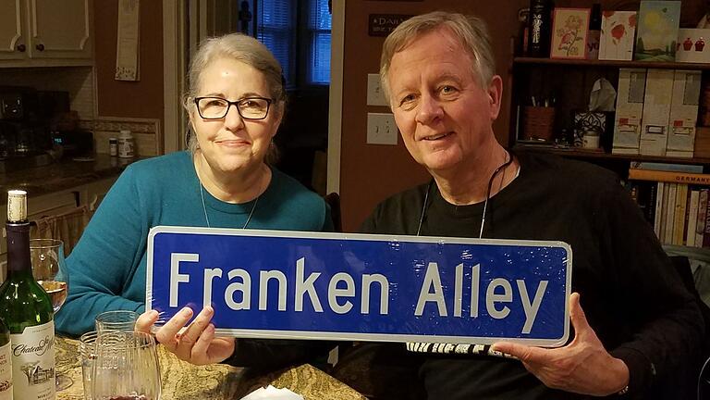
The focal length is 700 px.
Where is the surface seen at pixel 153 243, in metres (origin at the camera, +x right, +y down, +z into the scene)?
(-0.29, 0.06, 1.00)

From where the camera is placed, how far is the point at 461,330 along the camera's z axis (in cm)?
104

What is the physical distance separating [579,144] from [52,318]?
2.52m

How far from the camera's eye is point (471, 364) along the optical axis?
1308 millimetres

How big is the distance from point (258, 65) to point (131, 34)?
2.69 m

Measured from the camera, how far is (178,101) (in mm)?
3852

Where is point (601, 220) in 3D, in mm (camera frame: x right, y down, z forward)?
(459, 39, 1302)

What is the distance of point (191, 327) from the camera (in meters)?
1.04

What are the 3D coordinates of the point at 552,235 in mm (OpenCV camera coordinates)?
(368, 66, 1305)

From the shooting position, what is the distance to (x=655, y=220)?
2996 millimetres

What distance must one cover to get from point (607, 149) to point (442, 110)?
2.05 metres

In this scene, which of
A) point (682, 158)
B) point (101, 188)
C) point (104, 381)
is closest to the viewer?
point (104, 381)

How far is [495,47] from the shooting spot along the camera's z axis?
3.33 meters

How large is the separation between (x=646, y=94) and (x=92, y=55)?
292 cm

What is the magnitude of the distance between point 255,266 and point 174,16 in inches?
121

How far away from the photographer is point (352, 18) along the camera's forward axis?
135 inches

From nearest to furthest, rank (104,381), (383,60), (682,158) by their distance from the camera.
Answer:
(104,381)
(383,60)
(682,158)

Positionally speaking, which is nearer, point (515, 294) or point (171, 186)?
point (515, 294)

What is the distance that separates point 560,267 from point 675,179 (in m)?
2.16

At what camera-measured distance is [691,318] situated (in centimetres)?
128

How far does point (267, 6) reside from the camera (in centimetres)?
625

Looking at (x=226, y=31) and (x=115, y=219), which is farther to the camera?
(x=226, y=31)

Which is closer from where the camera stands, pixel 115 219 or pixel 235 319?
pixel 235 319
